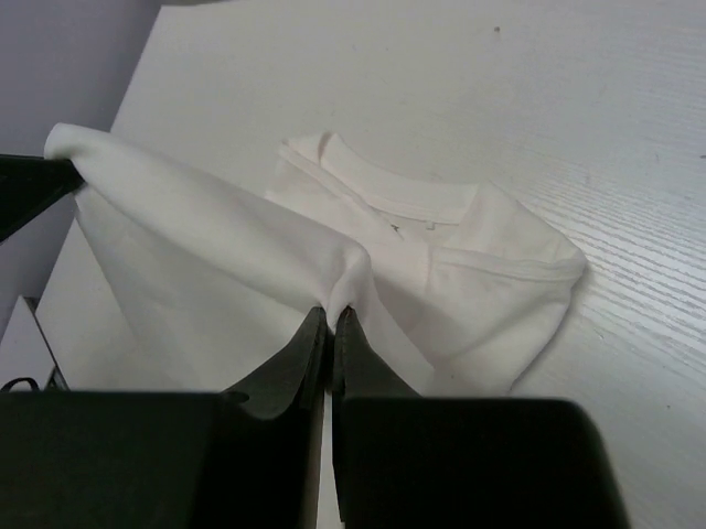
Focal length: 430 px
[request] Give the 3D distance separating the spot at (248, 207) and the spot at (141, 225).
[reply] 7.0 cm.
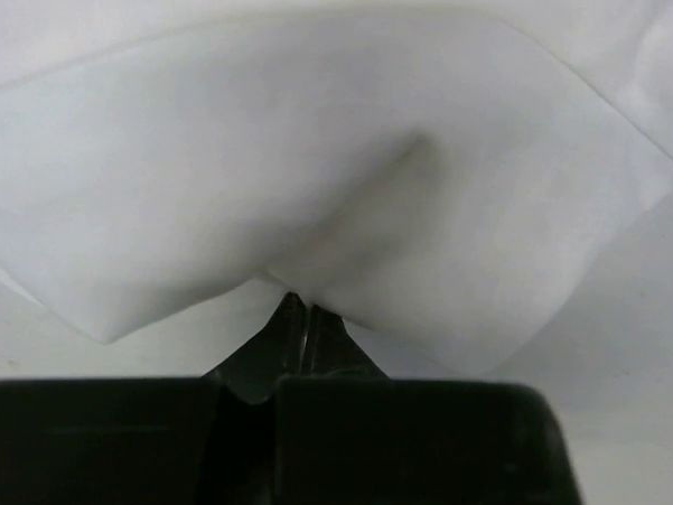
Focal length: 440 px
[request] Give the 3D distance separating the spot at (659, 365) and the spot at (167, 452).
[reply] 18.4 cm.
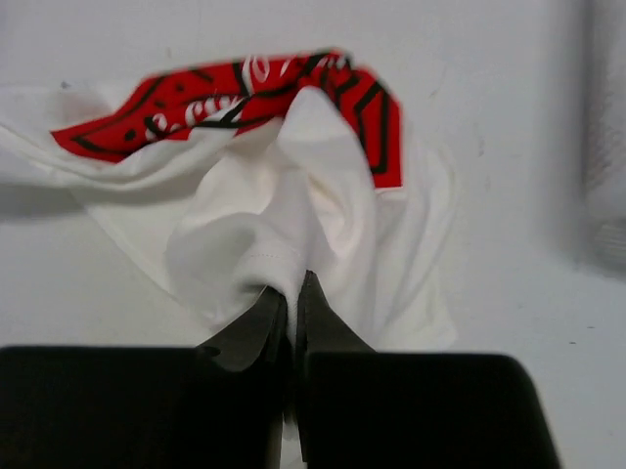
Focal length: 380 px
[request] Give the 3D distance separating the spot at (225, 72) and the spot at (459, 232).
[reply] 24.1 cm.
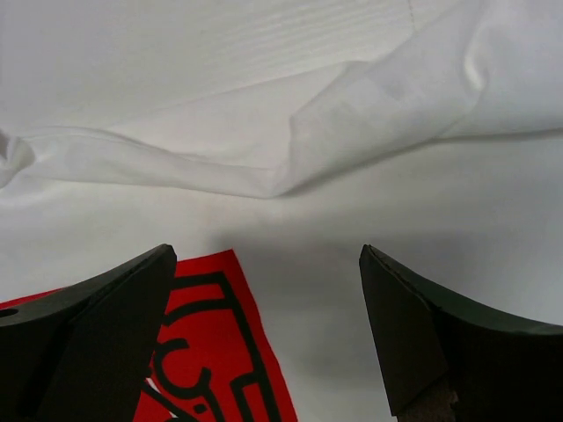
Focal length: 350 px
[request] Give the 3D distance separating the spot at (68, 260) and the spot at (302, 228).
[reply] 16.1 cm.
